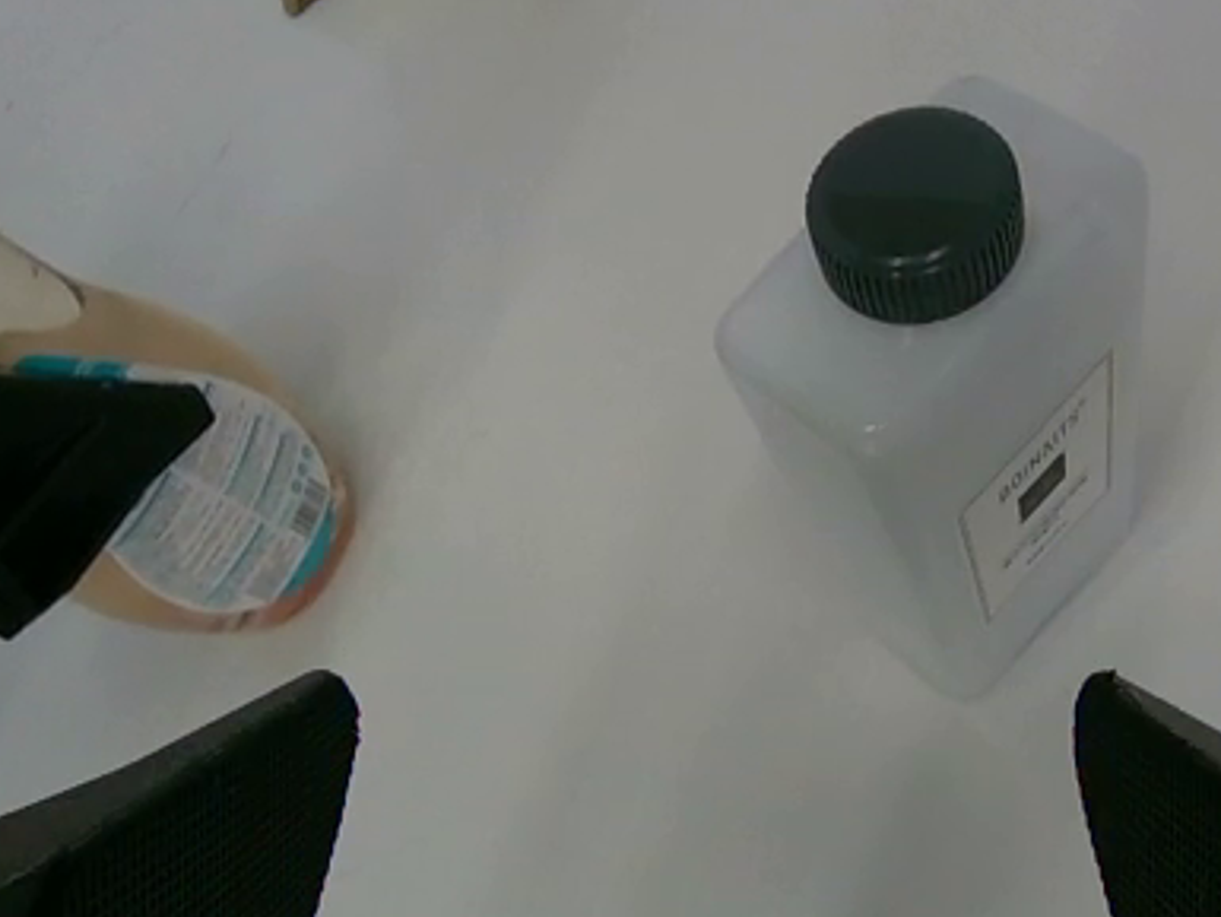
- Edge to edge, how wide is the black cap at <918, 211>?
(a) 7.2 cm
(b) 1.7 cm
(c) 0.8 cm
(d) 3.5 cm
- d
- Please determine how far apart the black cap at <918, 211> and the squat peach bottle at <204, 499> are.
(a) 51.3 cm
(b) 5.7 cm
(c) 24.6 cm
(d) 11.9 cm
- c
